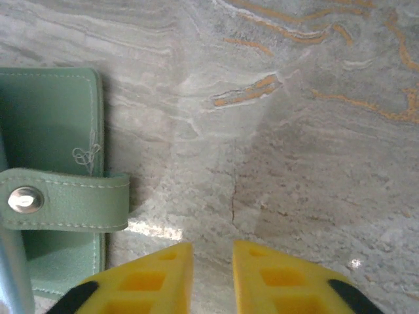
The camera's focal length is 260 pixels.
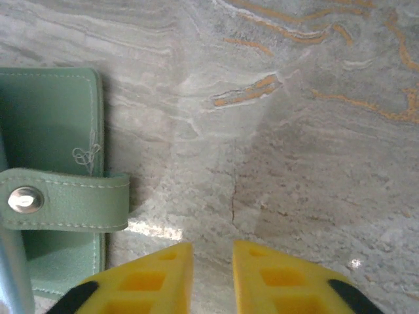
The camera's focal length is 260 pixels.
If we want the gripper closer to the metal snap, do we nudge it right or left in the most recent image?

left

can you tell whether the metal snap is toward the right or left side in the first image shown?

left

